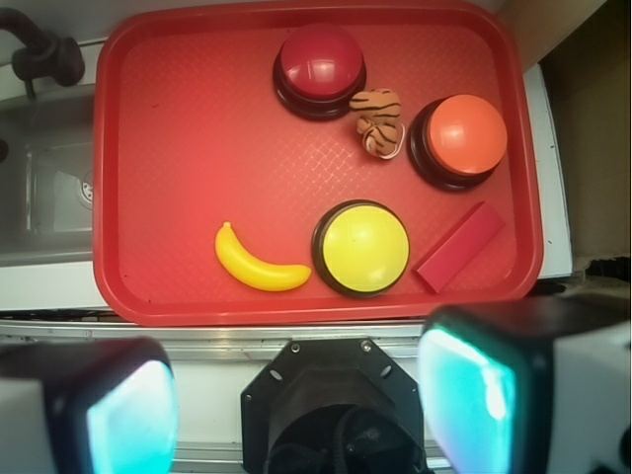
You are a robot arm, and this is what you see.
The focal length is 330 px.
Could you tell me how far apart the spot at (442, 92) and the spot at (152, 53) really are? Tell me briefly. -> The distance is about 29 cm.
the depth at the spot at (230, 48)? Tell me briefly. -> About 32 cm.
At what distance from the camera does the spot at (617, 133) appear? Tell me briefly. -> About 25 cm.
